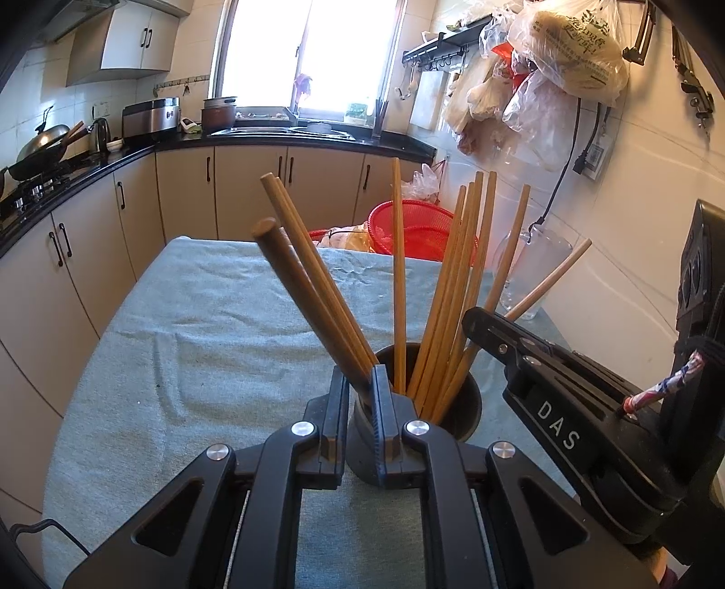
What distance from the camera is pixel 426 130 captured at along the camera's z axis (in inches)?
50.77

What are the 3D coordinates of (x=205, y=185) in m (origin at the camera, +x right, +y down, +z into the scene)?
(-0.778, -0.586, 1.153)

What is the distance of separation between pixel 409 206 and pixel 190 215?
45.29 inches

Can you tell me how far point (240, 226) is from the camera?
4.381 feet

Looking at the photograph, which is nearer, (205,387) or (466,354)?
(466,354)

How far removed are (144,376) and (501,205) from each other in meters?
0.927

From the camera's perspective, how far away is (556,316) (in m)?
0.537

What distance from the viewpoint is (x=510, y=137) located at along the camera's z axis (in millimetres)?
656

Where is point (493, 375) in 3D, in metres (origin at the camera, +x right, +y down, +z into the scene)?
(0.167, 0.093, 0.313)

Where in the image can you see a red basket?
(417,227)

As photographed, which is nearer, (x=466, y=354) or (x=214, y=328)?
(x=466, y=354)

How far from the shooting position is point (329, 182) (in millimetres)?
1256

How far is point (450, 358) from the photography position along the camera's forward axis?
0.176 meters

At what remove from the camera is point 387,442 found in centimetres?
7.4

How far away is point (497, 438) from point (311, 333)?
239mm

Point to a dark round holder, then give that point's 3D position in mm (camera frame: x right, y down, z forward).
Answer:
[458,399], at (70, 69, 182)

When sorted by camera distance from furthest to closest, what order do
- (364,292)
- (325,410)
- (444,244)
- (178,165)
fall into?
(178,165)
(444,244)
(364,292)
(325,410)

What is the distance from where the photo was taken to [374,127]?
1.471m

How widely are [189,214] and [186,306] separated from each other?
1257 mm
